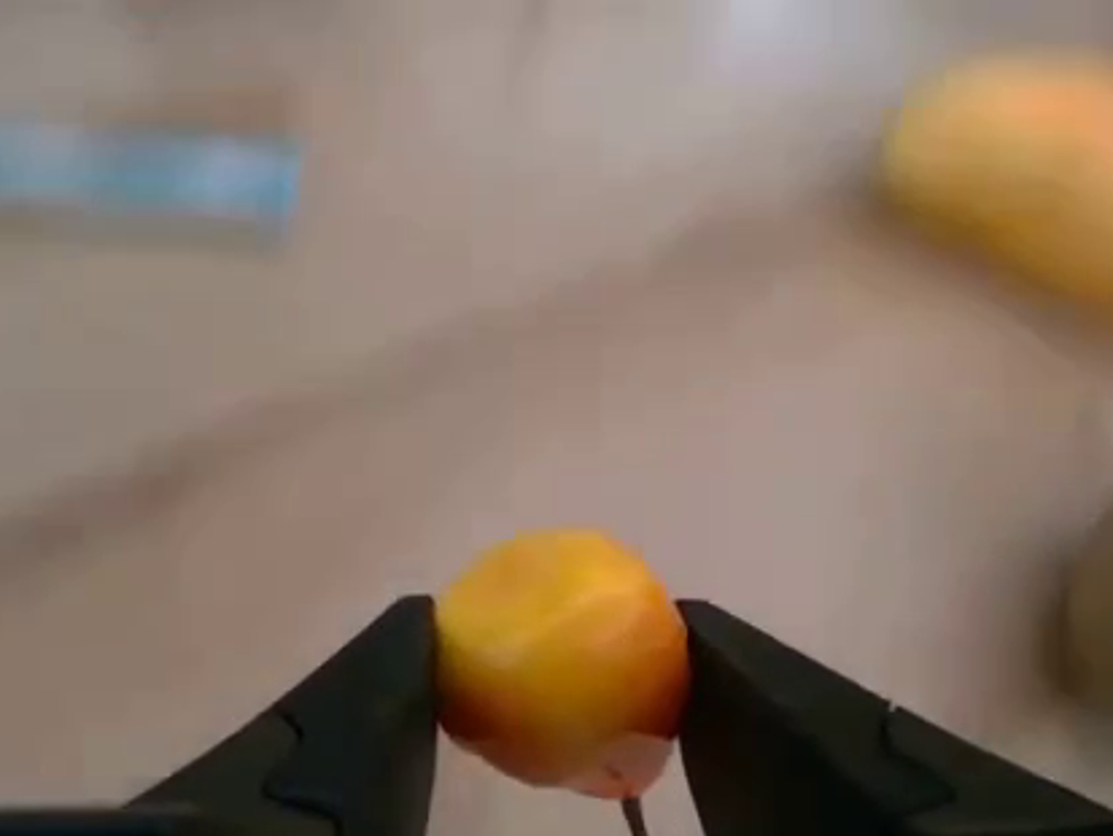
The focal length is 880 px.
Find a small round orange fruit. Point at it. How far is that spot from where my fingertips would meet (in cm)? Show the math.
Where the fingertips would meet: pixel (559, 647), depth ~ 11.0 cm
Small round orange fruit: pixel (559, 662), depth ~ 8.8 cm
Forward = object depth - fingertip depth = 8.8 - 11.0 = -2.2 cm
Right of the fingertips ~ -0.2 cm
Down from the fingertips ~ -0.2 cm
Distance = sqrt(forward**2 + right**2 + down**2) = sqrt((-2.2)**2 + (-0.2)**2 + (-0.2)**2) = 2.2 cm
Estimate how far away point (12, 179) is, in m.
0.182
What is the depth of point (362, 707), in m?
0.075
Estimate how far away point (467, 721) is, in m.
0.092
